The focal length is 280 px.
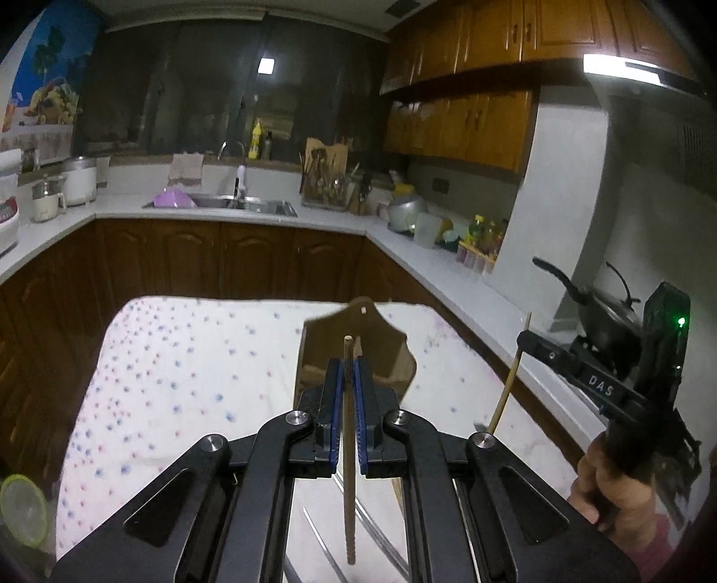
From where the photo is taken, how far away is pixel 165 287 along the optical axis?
1.18 metres

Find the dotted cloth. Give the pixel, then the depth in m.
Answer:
[188,372], 0.387 m

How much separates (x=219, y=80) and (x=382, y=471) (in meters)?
2.12

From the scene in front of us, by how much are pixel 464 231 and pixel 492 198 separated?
0.26 m

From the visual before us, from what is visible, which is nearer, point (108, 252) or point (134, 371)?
point (134, 371)

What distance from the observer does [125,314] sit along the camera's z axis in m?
0.45

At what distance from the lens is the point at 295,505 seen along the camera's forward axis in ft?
0.81

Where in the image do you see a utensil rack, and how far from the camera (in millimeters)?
(326, 184), 1556 millimeters

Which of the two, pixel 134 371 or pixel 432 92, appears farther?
pixel 432 92

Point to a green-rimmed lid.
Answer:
[22, 506]

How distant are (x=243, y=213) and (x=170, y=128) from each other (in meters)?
1.04

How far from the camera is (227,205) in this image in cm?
140.1

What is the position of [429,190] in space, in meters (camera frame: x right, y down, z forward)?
(0.575, -0.714, 1.741)

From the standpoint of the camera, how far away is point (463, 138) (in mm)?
1040

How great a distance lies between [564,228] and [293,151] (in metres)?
1.65

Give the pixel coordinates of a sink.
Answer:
(251, 204)

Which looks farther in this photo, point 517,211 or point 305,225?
point 305,225

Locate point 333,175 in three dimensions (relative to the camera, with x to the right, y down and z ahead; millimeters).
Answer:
(-68, -715, 1548)

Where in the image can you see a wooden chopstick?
(347, 448)

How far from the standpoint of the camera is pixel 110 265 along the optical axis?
3.353ft

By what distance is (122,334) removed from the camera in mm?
401

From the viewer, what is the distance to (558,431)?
1.275ft

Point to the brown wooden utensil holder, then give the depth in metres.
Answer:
(381, 354), 0.381 metres
